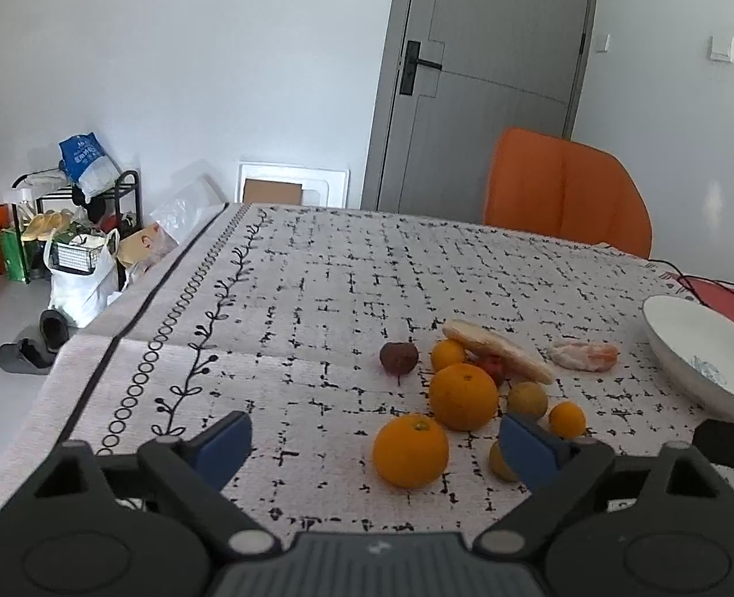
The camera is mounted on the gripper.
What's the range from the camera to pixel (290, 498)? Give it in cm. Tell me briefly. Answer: Approximately 18.6 centimeters.
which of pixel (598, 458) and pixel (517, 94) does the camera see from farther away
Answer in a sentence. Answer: Pixel (517, 94) is more distant.
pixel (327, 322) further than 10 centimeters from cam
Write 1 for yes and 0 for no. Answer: 1
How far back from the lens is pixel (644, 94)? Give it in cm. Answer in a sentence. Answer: That's 116.6 centimeters.
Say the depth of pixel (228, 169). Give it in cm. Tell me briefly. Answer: Maybe 170.5 centimeters.
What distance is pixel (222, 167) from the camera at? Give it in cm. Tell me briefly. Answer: Depth: 169.8 centimeters.
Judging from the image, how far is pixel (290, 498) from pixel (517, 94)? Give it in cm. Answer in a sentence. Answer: They're about 184.9 centimeters apart.
